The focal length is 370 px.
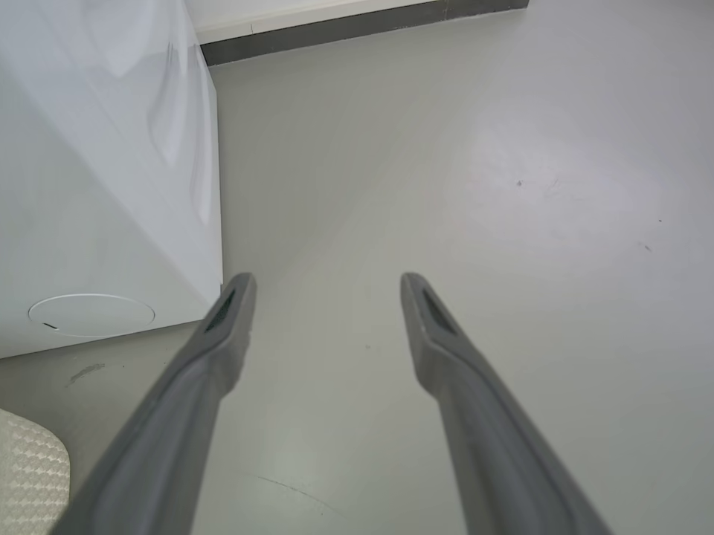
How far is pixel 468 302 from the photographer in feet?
1.503

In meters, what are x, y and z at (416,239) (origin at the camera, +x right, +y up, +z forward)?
(0.079, 0.039, 0.508)

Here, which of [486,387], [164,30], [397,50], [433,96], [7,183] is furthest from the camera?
[397,50]

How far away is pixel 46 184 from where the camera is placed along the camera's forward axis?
0.681ft

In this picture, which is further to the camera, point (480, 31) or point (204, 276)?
point (480, 31)

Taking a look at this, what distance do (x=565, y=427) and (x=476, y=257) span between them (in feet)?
0.697

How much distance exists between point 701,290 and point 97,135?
0.633 meters

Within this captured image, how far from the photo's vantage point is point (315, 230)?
52.3 centimetres

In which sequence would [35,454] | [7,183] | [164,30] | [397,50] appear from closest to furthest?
[7,183] < [35,454] < [164,30] < [397,50]

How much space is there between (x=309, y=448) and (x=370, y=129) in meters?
0.500

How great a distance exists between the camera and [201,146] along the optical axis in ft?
1.605

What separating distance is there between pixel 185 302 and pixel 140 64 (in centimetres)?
23.4

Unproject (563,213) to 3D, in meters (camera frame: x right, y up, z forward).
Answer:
(0.281, 0.074, 0.523)

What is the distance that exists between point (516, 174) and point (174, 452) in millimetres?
595

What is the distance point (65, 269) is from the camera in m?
0.279

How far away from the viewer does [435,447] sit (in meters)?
0.373

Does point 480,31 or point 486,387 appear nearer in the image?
point 486,387

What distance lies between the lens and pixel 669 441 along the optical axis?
372 mm

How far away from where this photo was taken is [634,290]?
0.460 meters

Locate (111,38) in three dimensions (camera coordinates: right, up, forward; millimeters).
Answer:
(-189, 178, 257)

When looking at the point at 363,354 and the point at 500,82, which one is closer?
the point at 363,354

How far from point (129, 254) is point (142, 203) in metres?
0.052

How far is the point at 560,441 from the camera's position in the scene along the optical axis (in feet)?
1.228
